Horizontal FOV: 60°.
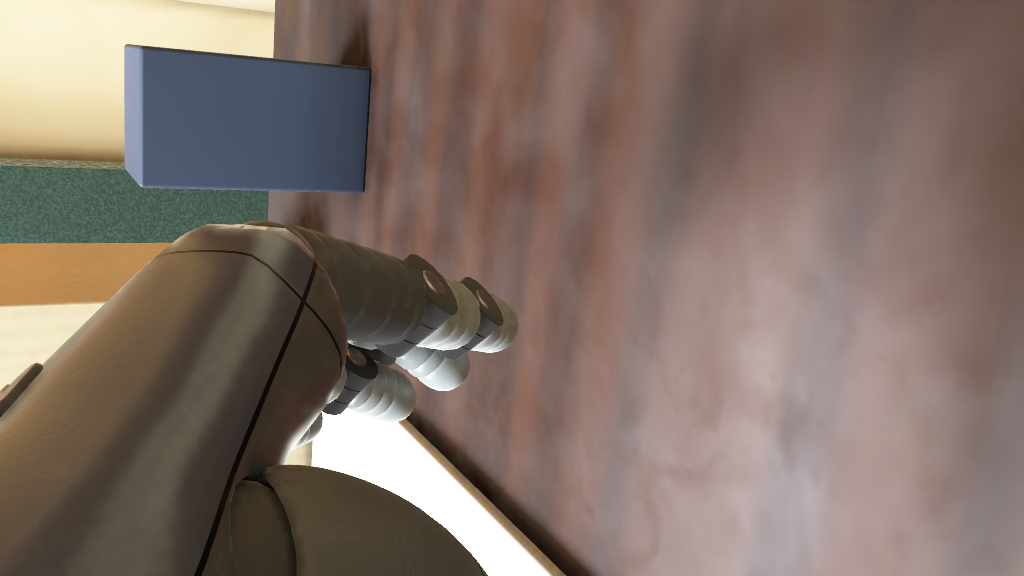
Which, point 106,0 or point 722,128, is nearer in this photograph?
point 722,128

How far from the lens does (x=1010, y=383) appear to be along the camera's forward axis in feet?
0.59

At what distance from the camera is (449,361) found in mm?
222

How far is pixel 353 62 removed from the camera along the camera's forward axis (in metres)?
0.52

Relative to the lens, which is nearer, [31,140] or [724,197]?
[724,197]

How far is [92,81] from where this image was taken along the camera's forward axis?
2558 mm

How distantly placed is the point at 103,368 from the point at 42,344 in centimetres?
44.1

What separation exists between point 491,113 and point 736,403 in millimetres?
177

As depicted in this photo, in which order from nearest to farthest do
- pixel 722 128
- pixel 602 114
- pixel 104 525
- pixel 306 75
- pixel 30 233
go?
pixel 104 525 < pixel 722 128 < pixel 602 114 < pixel 306 75 < pixel 30 233

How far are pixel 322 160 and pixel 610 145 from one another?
0.779 feet

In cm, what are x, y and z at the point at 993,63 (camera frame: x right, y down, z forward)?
(9.9, -4.6, 18.2)

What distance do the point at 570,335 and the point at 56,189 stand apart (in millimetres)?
2465

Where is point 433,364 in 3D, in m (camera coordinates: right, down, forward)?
(-0.020, 0.019, 0.221)

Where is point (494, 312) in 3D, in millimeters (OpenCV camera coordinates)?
(-4, 6, 207)

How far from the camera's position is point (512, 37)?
355 millimetres

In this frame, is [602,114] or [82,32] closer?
[602,114]

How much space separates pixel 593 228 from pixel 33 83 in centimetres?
263.3

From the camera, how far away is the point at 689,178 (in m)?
0.27

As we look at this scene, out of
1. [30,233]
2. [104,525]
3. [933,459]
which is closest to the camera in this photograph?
[104,525]

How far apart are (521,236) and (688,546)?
0.14 metres

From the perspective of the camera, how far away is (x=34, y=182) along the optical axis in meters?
2.39

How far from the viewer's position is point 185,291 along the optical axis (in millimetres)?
115

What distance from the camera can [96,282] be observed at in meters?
0.53
